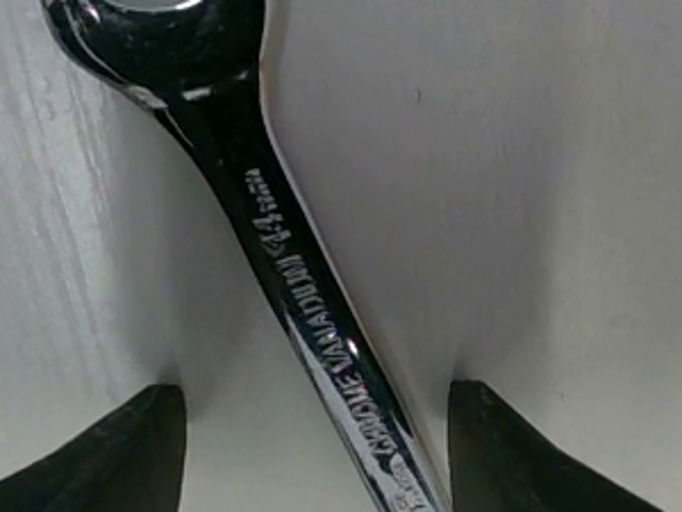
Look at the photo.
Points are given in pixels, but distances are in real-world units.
The point at x=198, y=276 and the point at x=80, y=69 are 4 centimeters apart.
The actual distance between the point at x=389, y=26 and the point at x=458, y=426 is close to 6 centimeters.
The distance from the camera to the point at x=330, y=440 is 16 centimeters.
From the viewpoint of this photo, the point at x=389, y=26 is 12 centimeters away.
The point at x=28, y=124 and the point at x=330, y=440 are 7 centimeters apart.
In this image, the depth of the point at x=446, y=210 is roughly 13 centimeters.
The point at x=198, y=276 is at a depth of 14 centimeters.
The distance from the camera to the point at x=458, y=426 is 13 centimeters.
